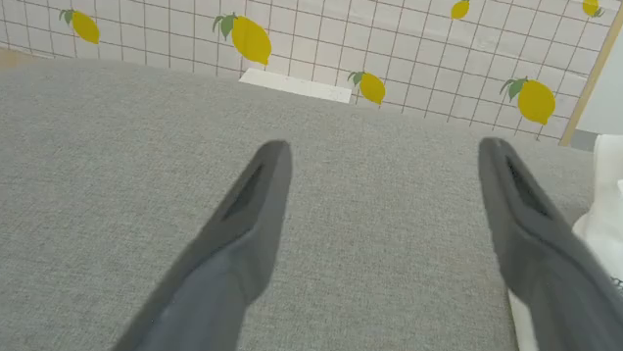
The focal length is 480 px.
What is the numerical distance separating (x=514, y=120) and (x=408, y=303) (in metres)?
0.801

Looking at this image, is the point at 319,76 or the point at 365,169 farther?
the point at 319,76

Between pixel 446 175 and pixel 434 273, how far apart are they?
0.345 ft

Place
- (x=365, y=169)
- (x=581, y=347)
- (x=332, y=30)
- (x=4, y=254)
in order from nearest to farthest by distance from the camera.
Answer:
1. (x=581, y=347)
2. (x=4, y=254)
3. (x=365, y=169)
4. (x=332, y=30)

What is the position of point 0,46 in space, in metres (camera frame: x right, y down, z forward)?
(-0.663, -0.277, 1.065)

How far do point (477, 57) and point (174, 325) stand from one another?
924 mm

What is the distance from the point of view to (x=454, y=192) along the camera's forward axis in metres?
0.348

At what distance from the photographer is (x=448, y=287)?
0.276 m

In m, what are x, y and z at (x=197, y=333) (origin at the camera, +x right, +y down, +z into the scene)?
(-0.016, 0.022, 0.074)

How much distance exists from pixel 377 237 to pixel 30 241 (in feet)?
0.631

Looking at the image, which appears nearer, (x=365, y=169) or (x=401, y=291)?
(x=401, y=291)

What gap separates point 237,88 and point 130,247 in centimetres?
22.1

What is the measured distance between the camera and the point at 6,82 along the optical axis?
42.8 cm

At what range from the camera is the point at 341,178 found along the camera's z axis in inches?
13.71

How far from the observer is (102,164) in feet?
1.112

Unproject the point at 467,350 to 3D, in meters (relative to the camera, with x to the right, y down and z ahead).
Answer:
(0.078, 0.088, 0.245)

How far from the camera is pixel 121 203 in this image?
0.309m

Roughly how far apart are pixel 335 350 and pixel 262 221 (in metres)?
0.165

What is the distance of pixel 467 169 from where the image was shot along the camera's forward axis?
38.3 centimetres

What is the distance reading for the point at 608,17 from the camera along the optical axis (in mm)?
805

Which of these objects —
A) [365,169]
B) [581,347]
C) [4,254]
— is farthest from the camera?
[365,169]

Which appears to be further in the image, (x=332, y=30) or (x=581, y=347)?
(x=332, y=30)

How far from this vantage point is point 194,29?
37.91 inches
